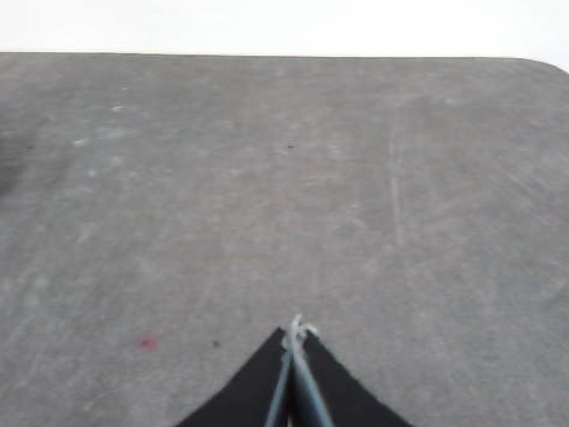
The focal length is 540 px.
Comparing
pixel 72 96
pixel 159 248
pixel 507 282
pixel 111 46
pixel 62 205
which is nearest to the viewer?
pixel 507 282

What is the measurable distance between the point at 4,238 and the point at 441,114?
0.425 meters

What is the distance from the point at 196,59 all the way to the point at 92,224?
39.1cm

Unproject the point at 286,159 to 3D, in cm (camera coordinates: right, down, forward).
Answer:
(0.2, -4.7, 47.7)

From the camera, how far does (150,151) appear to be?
48.2cm

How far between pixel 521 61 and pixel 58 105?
1.955ft

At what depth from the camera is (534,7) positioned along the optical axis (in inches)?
27.93

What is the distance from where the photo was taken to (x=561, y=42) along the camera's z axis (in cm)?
73.6

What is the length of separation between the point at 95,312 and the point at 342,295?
141 millimetres

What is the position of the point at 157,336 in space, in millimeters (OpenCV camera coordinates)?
(-67, 66, 290)

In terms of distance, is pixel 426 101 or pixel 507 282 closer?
pixel 507 282

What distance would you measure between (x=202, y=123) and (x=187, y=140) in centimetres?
4.1

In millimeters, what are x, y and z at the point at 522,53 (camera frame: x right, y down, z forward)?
(322, -216, 743)

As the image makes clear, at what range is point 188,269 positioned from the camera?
34.1 centimetres

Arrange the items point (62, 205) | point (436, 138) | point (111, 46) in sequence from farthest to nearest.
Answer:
point (111, 46) → point (436, 138) → point (62, 205)

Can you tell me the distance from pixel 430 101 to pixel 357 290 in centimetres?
35.4

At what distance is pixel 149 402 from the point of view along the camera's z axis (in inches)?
10.01

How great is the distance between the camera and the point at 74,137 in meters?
0.502

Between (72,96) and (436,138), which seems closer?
(436,138)

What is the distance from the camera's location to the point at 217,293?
32.1 cm

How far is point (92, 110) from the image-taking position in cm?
55.7

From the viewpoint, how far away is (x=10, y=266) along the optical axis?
338mm

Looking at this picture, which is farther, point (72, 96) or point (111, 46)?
point (111, 46)
